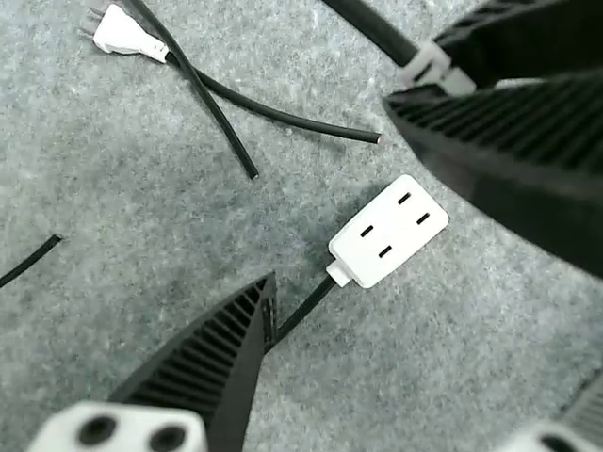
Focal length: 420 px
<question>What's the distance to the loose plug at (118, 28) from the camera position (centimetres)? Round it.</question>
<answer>23 centimetres.</answer>
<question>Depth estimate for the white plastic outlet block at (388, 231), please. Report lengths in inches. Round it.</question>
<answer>7 inches.</answer>
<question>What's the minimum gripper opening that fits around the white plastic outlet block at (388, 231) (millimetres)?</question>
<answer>28 millimetres.</answer>
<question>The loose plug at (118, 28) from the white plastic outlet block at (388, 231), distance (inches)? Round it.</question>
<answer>7 inches.</answer>
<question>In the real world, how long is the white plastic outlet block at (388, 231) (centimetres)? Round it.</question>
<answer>6 centimetres.</answer>
